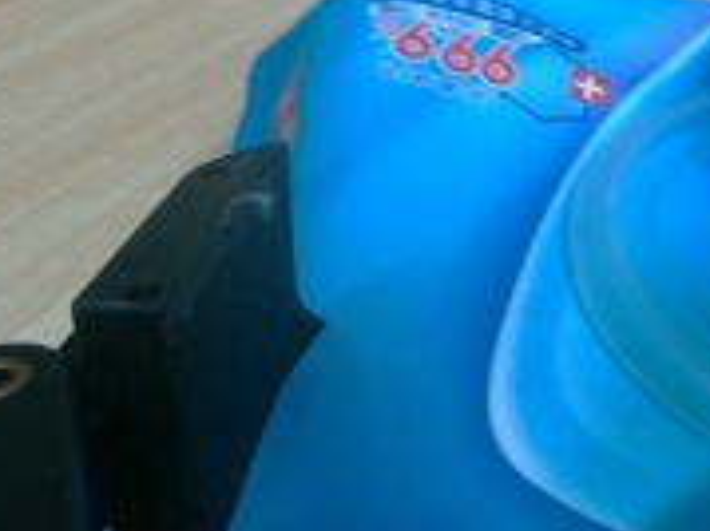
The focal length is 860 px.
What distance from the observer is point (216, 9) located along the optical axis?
0.760 ft

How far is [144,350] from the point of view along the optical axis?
7.2 centimetres

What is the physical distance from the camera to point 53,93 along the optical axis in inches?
8.73

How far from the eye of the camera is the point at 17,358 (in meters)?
0.07

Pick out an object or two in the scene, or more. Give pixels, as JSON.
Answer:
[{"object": "wipes pack", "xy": [462, 362]}]

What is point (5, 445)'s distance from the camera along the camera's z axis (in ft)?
0.21

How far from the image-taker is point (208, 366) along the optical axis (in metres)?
0.08

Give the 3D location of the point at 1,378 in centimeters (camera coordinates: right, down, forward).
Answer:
(-2.8, 0.9, 7.4)

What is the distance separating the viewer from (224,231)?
0.08 m

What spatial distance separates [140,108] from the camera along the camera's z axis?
218mm

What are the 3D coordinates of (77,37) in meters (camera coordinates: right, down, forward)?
(-0.071, -0.060, 0.230)
